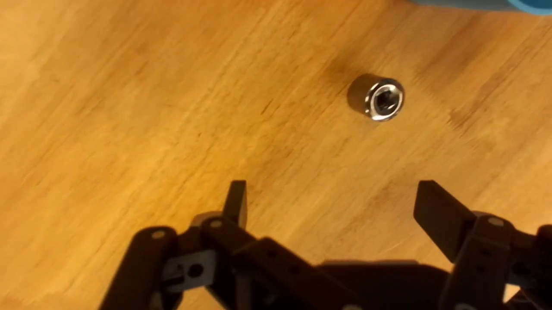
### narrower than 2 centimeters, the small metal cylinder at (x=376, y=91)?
no

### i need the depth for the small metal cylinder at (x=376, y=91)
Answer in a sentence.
The camera is separated from the small metal cylinder at (x=376, y=91) by 19.5 centimeters.

